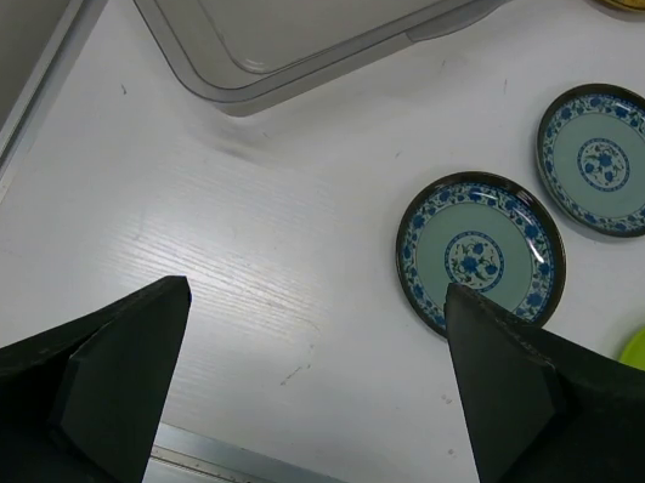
The thin metal strip near (23, 113) lies roughly 15 inches from the fingertips.
